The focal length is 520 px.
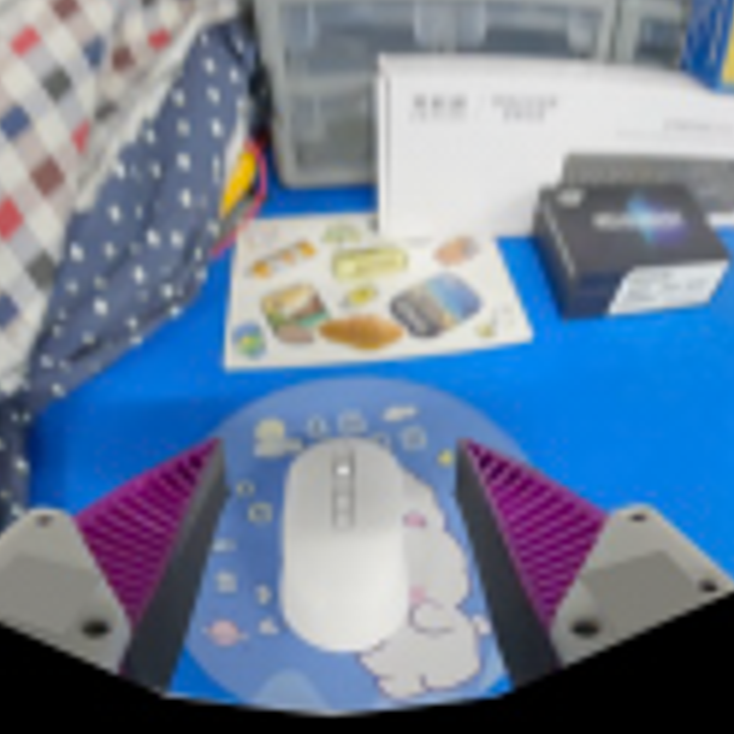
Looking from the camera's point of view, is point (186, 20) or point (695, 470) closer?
point (695, 470)

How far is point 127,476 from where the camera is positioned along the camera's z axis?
291mm

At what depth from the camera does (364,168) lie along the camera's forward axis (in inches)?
16.51

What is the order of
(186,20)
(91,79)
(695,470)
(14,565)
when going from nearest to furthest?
(14,565) < (91,79) < (695,470) < (186,20)

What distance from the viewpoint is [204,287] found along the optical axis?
378mm

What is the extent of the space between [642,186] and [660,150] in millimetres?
34

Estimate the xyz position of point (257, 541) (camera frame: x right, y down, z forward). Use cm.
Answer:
(-5.7, 9.8, 27.0)

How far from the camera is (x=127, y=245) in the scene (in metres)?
0.297

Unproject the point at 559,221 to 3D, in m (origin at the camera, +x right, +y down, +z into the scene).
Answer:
(0.139, -0.097, 0.341)

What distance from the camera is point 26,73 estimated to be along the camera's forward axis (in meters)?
0.215

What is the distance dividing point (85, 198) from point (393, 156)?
0.686 ft

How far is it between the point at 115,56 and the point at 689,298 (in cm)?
47.6

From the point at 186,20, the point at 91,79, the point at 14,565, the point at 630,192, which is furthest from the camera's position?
the point at 630,192

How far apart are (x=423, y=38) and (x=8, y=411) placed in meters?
0.390

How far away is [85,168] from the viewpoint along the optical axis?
271 millimetres

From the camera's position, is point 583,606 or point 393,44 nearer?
point 583,606

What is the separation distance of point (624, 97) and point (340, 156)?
23.7cm

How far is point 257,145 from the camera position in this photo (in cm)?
39.0

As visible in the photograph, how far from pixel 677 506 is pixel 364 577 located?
195 millimetres

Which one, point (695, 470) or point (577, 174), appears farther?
point (577, 174)

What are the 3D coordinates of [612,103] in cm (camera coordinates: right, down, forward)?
(18.1, -17.6, 30.6)

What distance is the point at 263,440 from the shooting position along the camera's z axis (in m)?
0.306

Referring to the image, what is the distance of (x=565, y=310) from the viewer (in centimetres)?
35.1
